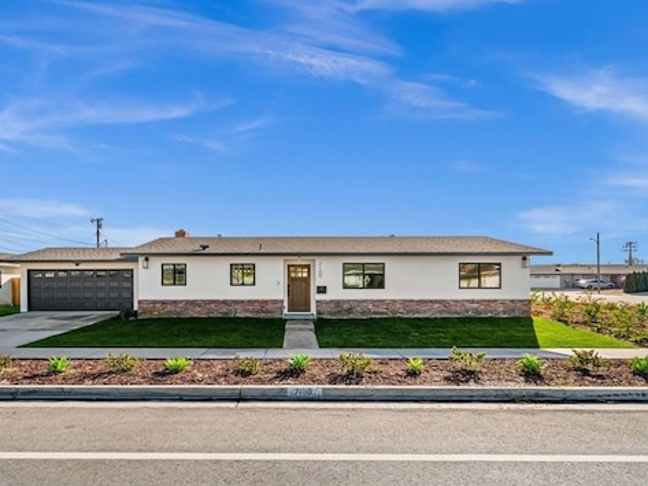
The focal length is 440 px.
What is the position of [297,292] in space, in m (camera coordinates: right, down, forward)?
(-1.13, 2.11, 18.60)

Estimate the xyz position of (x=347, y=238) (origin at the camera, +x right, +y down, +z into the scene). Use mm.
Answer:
(1078, -151, 21672)

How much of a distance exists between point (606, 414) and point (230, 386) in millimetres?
5621

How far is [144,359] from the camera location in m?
9.26

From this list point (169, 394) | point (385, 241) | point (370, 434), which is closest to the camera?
point (370, 434)

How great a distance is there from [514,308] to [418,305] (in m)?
3.88

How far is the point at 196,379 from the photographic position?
7606 millimetres

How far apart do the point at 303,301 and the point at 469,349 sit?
8602 mm

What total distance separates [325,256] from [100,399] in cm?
1202

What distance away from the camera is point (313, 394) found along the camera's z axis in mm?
7132

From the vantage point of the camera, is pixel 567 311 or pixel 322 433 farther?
pixel 567 311

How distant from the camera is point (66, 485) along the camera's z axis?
3.80m

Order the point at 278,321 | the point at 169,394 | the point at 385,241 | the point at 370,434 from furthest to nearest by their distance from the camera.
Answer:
the point at 385,241 > the point at 278,321 > the point at 169,394 > the point at 370,434

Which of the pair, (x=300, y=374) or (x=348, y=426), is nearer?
(x=348, y=426)

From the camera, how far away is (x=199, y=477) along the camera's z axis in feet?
13.3

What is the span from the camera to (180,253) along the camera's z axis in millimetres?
17546

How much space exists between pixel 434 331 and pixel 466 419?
836 cm

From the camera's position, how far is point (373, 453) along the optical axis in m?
4.77

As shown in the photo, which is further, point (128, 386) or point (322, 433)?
point (128, 386)

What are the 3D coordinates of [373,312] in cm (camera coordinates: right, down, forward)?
(197, 289, 1819)

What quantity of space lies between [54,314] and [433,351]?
1750cm

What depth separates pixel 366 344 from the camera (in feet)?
39.3

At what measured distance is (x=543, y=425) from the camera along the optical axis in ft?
19.6
